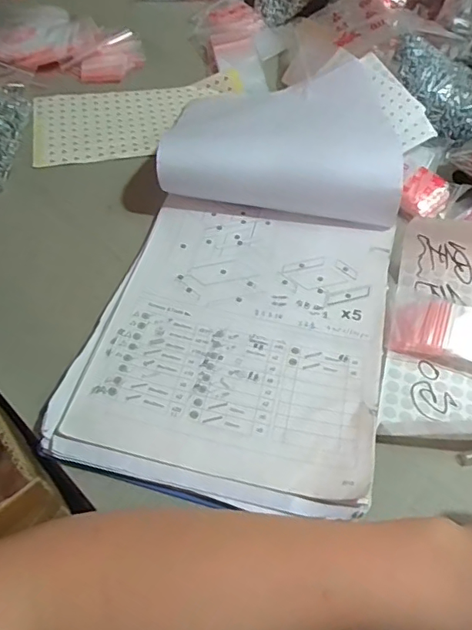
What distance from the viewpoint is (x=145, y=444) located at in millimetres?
346

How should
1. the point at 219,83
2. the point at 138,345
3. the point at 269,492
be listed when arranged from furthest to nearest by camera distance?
the point at 219,83
the point at 138,345
the point at 269,492

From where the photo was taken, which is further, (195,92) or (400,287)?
(195,92)

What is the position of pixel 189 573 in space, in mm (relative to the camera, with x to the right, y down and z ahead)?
(-23, 129, 259)

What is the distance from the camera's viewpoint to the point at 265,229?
0.457 meters

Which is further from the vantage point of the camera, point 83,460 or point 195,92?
point 195,92

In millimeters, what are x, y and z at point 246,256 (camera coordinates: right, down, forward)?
(9, -51, 442)

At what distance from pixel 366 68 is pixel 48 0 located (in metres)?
0.459

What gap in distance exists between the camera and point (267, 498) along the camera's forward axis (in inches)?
12.91

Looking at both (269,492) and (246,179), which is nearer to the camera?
(269,492)

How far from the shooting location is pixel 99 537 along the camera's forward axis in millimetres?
272

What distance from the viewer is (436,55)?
527mm

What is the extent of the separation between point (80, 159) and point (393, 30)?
362 millimetres

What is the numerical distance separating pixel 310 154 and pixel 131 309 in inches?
9.53

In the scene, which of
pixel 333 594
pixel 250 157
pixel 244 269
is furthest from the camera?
pixel 250 157

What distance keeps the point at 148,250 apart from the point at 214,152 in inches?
4.55

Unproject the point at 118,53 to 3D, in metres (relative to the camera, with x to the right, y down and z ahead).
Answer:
(-0.137, -0.307, 0.595)

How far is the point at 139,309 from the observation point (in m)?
0.402

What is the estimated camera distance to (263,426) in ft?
1.169

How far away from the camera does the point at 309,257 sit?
443 mm

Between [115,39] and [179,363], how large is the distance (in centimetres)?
44.1

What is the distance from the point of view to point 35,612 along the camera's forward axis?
0.252m

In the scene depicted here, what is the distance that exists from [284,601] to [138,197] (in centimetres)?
36.6
